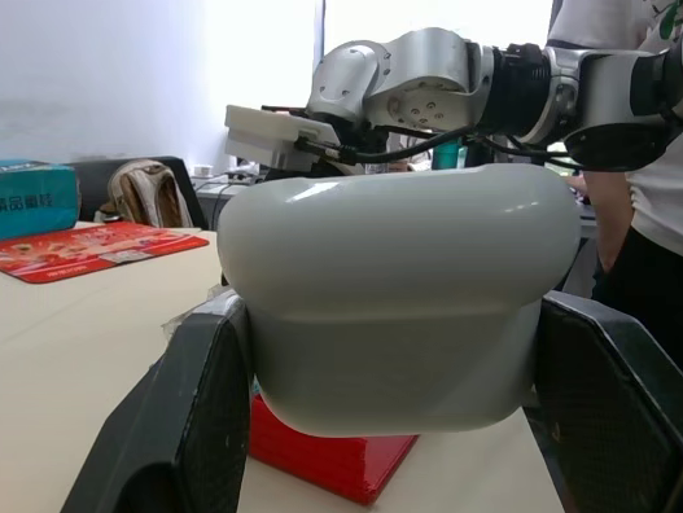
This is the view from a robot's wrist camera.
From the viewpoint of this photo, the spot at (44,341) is 16.4 inches away.
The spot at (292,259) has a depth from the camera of 3.0 inches.
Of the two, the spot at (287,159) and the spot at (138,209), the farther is the spot at (138,209).
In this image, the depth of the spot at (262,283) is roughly 3.1 inches.
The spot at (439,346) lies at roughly 3.4 inches from the camera.
